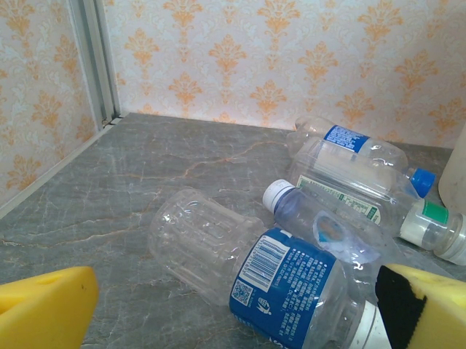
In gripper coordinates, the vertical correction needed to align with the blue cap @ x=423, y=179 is 6 cm down.
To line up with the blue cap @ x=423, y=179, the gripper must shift right.
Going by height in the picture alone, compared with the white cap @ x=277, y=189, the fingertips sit lower.
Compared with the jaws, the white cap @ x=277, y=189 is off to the right.
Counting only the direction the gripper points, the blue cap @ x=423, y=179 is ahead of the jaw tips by 19 cm.
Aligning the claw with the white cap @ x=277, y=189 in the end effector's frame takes 4 cm right and 5 cm down.
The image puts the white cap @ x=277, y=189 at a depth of 26 cm.
